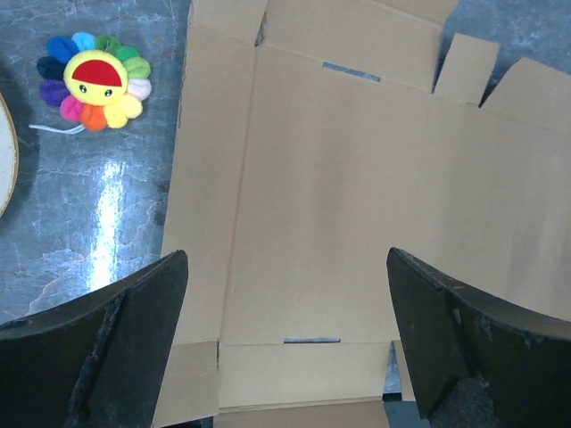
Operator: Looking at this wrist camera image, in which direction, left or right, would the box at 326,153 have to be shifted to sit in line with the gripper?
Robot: Left.
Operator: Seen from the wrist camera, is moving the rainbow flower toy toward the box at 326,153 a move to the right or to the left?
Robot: Right.
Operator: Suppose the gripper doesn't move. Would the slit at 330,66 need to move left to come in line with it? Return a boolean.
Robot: True
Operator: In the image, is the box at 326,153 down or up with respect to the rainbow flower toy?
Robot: Down.
